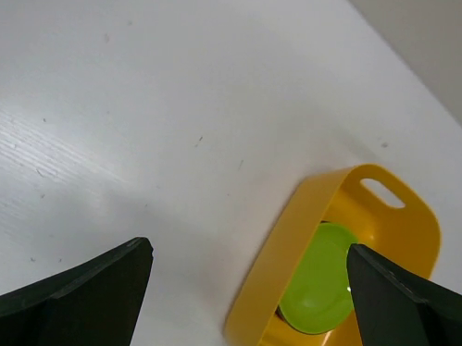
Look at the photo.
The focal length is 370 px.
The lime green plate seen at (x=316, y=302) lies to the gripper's right.
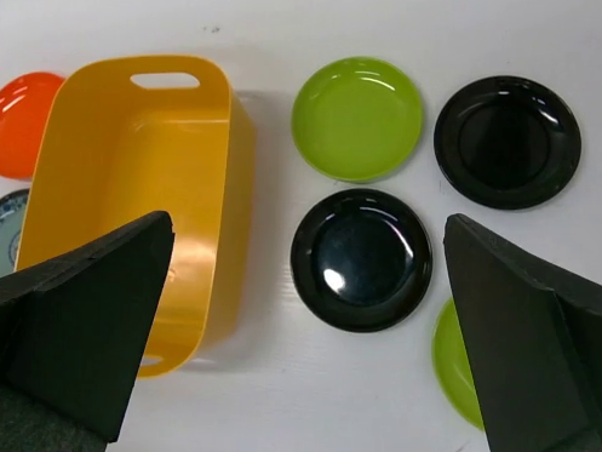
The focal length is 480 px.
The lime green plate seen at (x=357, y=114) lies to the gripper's right.
